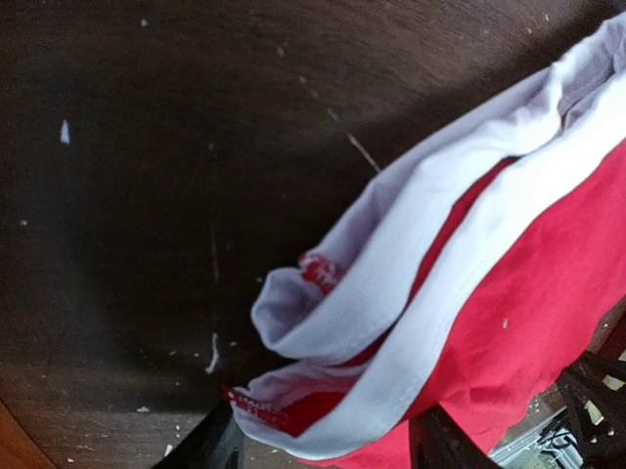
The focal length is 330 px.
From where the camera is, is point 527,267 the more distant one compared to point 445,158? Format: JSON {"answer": true}
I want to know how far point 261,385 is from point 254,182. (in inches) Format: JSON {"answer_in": 2.1}
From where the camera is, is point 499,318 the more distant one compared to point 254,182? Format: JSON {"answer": true}
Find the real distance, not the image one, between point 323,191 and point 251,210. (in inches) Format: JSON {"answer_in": 0.6}
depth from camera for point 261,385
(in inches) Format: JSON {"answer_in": 3.2}
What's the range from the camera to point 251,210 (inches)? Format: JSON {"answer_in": 2.6}
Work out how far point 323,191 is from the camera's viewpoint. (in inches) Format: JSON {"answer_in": 2.7}
